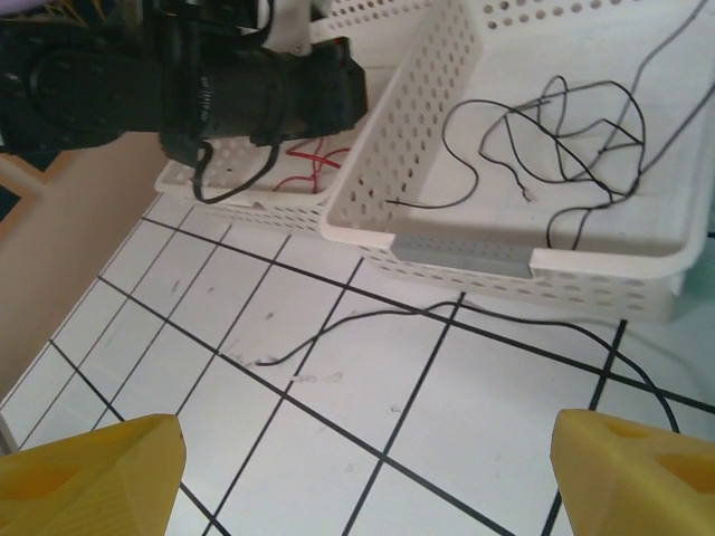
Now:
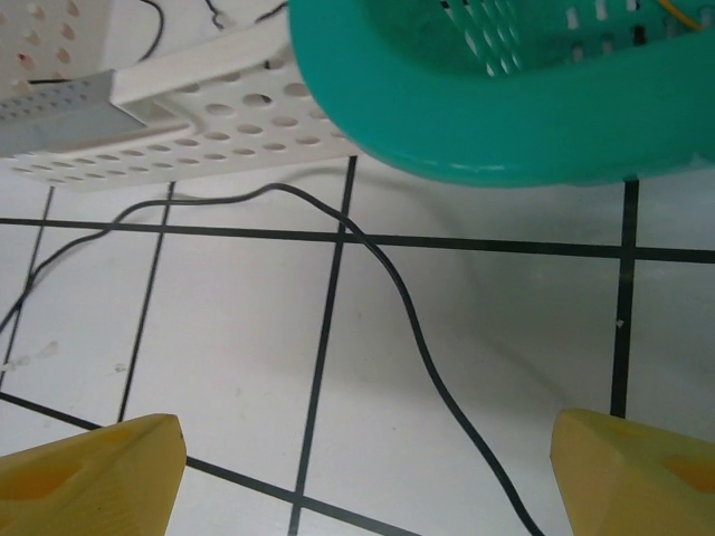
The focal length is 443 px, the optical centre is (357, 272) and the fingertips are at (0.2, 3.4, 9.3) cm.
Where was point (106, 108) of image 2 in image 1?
[523, 267]
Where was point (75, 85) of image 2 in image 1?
[501, 247]
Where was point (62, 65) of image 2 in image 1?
[402, 193]
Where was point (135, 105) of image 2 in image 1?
[537, 270]
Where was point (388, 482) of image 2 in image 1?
out of view
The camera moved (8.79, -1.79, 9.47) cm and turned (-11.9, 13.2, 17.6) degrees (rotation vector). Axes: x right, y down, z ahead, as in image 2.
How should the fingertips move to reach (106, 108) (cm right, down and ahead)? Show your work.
Same point in image 1: (523, 267)
Lens distortion: small
Corrected for the turn = (523, 267) rotated by (11.9, -13.2, -17.6) degrees = (396, 143)
Disparity in x = 396 - 106 = 290 px
Pixels from centre = 396 - 357 = 39 px
Depth = (focal length · move right - pixels from centre · move ahead) / disparity = (443 · 8.79 - 39 · 9.47) / 290 = (3893.97 - 369.33) / 290 = 3524.64 / 290 = 12.2 cm
Right of the camera = (x - centre x) · depth / focal length = (106 - 357) · 12.2 / 443 = -6.9 cm
Down from the camera = (y - centre y) · depth / focal length = (108 - 272) · 12.2 / 443 = -4.5 cm
From the fingertips = (right, down, depth) - fingertips = (-6.9, -4.5, 12.2) - (0.2, 3.4, 9.3) = (-7.1, -7.9, 2.9) cm
Is that point where the fingertips would close? no
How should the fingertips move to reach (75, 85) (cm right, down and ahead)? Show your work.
Same point in image 1: (501, 247)
Lens distortion: small
Corrected for the turn = (501, 247) rotated by (11.9, -13.2, -17.6) degrees = (371, 129)
Disparity in x = 371 - 75 = 296 px
Pixels from centre = 371 - 357 = 14 px
Depth = (focal length · move right - pixels from centre · move ahead) / disparity = (443 · 8.79 - 14 · 9.47) / 296 = (3893.97 - 132.58) / 296 = 3761.39 / 296 = 12.7 cm
Right of the camera = (x - centre x) · depth / focal length = (75 - 357) · 12.7 / 443 = -8.1 cm
Down from the camera = (y - centre y) · depth / focal length = (85 - 272) · 12.7 / 443 = -5.4 cm
From the fingertips = (right, down, depth) - fingertips = (-8.1, -5.4, 12.7) - (0.2, 3.4, 9.3) = (-8.3, -8.8, 3.4) cm
Is that point where the fingertips would close? no
